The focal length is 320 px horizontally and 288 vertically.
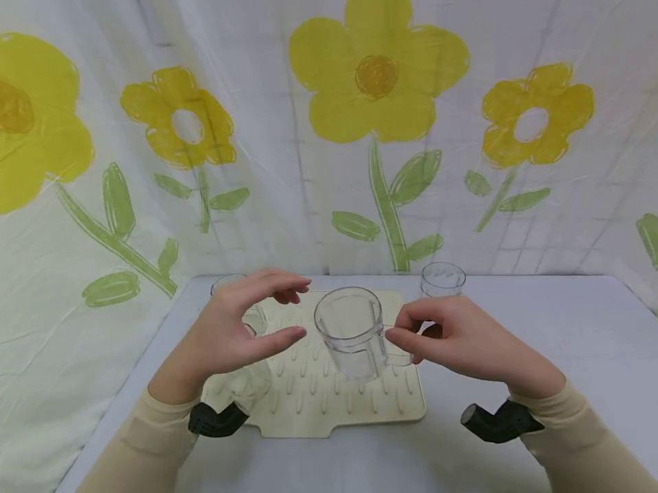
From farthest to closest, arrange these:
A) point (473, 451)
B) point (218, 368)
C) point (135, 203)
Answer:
point (135, 203)
point (473, 451)
point (218, 368)

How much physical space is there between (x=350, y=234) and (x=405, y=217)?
123 mm

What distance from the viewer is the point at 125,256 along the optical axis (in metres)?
0.569

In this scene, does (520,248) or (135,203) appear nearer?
(135,203)

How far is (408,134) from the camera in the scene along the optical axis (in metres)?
0.563

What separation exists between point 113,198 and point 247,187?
0.223 metres

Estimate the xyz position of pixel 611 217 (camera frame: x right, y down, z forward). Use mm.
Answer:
(557, -64, 631)

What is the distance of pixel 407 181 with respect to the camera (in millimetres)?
622

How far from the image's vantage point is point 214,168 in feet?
2.017

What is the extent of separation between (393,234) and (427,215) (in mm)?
86

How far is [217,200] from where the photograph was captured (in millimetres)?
650

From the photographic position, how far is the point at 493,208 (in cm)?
64.0

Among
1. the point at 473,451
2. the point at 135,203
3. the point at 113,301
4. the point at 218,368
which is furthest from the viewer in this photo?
the point at 135,203

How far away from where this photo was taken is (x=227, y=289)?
1.122ft

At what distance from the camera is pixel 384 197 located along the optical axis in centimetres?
65.3

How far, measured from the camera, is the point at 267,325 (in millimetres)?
655

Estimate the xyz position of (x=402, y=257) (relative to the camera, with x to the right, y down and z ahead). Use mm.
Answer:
(171, 27, 745)

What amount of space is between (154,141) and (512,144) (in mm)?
618

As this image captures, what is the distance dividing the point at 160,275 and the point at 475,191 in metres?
0.657

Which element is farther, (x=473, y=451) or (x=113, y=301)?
(x=113, y=301)

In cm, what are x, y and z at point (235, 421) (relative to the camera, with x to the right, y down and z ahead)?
(-10.3, 21.4, 35.9)

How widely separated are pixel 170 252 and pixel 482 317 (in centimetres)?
61.4
